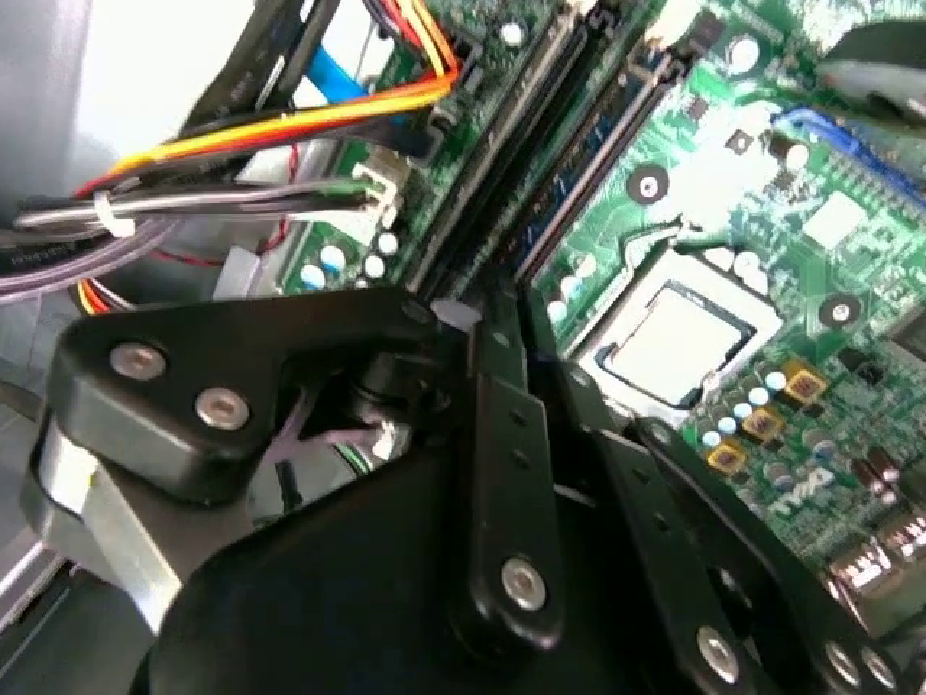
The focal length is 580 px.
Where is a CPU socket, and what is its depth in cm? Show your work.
Position in the image: (686, 325)
Endpoints: (625, 407), (727, 274)
Size in the image = √((727 - 625)² + (407 - 274)²) = 168 px
Physical size ≈ 5.4 cm
Distance from the camera = focal length × physical size / size in the image = 580 × 5.4 / 168 = 18.6 cm
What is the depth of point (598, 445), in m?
0.098
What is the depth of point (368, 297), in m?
0.111
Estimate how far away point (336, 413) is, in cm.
10.7
